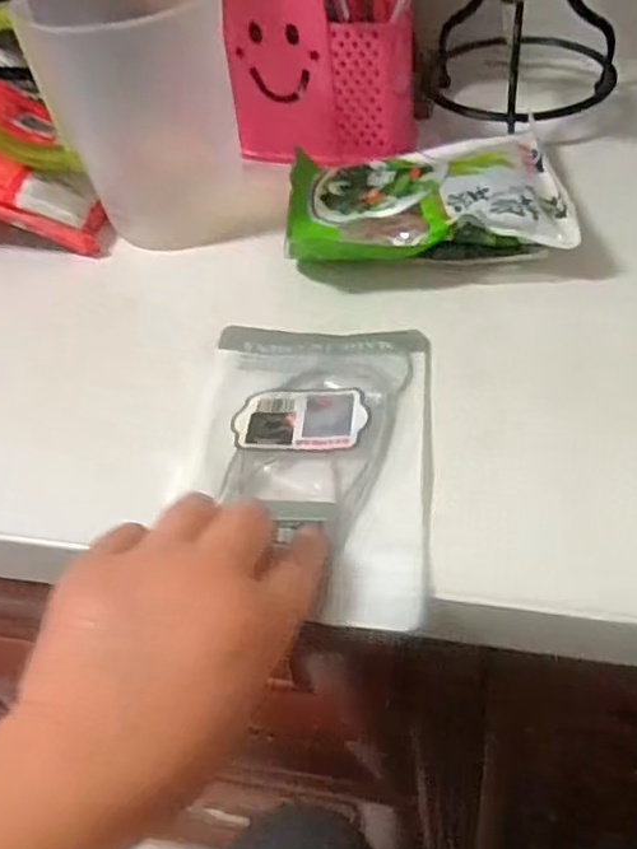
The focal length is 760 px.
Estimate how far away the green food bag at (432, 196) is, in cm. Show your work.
Endpoints: (285, 227), (573, 205)
Physical size ≈ 20.9 cm
Apparent size = √((573 - 285)² + (227 - 205)²) = 289 px
Depth = focal length · physical size / apparent size = 760 · 20.9 / 289 = 55.0 cm
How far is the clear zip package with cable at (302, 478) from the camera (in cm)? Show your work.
Endpoints: (329, 335), (331, 623)
Physical size ≈ 15.6 cm
Apparent size = √((331 - 329)² + (623 - 335)²) = 288 px
Depth = focal length · physical size / apparent size = 760 · 15.6 / 288 = 41.2 cm
